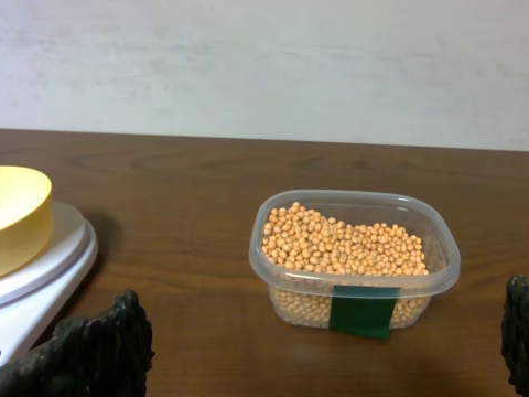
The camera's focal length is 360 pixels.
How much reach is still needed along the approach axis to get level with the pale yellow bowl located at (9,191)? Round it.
21cm
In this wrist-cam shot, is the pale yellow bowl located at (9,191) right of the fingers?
no
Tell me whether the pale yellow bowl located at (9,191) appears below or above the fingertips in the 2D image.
above
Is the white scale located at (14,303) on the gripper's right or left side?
left
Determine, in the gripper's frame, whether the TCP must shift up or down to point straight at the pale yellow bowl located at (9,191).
down
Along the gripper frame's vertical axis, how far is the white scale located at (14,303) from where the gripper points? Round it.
down by 11cm
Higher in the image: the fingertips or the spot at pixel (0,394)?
the fingertips
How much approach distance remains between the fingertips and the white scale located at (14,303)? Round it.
14cm
